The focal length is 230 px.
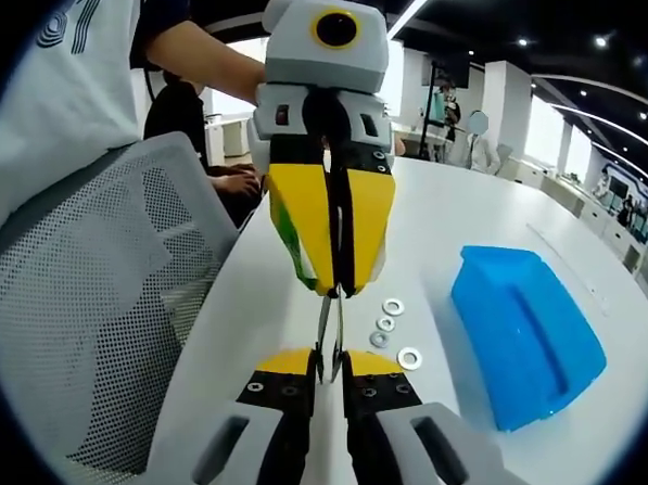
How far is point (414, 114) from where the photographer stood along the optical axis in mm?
3426

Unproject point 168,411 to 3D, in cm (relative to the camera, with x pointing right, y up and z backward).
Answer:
(-10.9, -11.5, -9.7)

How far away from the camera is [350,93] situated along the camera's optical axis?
4.99 inches

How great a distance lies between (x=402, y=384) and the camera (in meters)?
0.071

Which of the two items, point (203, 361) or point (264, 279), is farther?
point (264, 279)

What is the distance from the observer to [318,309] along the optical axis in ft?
0.632

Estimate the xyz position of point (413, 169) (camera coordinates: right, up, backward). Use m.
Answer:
(0.265, 0.220, -0.627)

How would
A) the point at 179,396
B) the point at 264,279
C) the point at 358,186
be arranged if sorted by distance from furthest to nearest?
1. the point at 264,279
2. the point at 179,396
3. the point at 358,186

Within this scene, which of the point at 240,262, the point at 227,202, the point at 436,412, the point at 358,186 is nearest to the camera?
the point at 436,412

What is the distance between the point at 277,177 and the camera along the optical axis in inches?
3.29

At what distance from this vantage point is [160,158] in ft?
0.655

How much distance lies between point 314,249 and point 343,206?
0.024 meters

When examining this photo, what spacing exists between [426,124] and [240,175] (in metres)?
1.632

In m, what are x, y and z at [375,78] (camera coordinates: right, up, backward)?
(0.032, 0.106, -0.118)

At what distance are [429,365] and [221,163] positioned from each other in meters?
3.800

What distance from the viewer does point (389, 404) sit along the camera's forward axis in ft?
0.199

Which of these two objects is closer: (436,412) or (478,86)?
(436,412)

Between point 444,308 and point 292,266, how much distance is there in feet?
0.531

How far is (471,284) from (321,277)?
16.3cm

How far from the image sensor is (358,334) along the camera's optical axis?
17.2 centimetres

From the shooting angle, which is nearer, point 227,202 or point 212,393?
point 212,393

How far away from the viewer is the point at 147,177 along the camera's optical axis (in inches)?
7.46

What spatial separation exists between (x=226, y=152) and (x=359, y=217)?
14.240 feet
